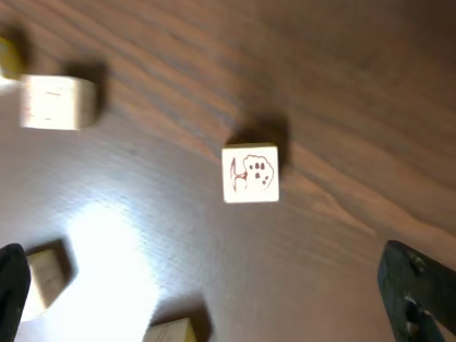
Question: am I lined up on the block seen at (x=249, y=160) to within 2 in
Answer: yep

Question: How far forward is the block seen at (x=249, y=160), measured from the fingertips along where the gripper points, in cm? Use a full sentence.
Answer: The fingertips would come level with the block seen at (x=249, y=160) after a forward move of 10.6 cm.

